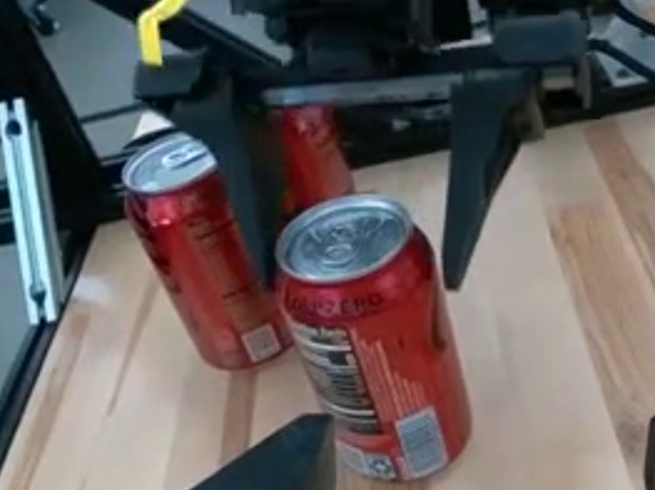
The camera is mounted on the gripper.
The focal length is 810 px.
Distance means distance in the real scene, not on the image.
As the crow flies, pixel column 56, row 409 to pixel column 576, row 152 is 14.6 inches.
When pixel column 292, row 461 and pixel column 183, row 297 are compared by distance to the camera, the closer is pixel column 292, row 461.
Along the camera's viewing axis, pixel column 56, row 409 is 18.8 inches out.
